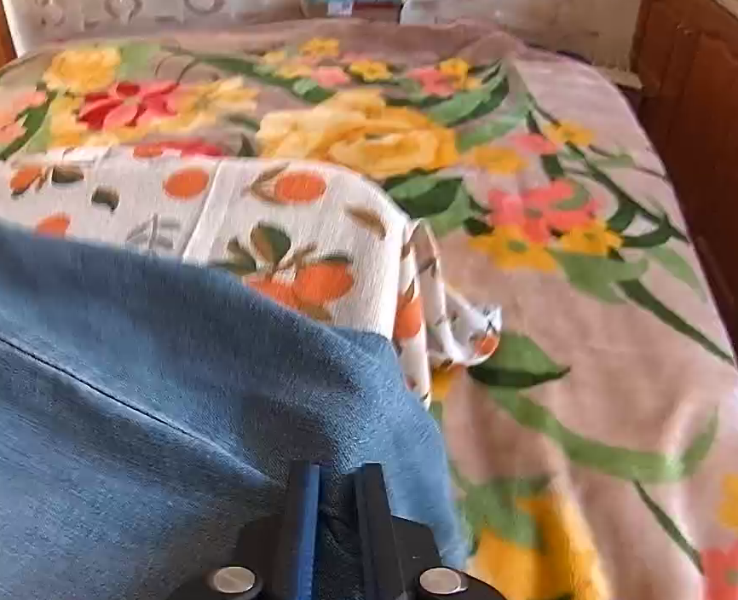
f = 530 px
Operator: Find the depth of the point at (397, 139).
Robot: 75 cm
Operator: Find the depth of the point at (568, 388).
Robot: 45 cm
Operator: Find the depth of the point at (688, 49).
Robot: 117 cm
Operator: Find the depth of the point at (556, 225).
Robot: 63 cm
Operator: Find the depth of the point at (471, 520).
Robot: 36 cm
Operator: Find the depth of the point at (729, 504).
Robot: 36 cm
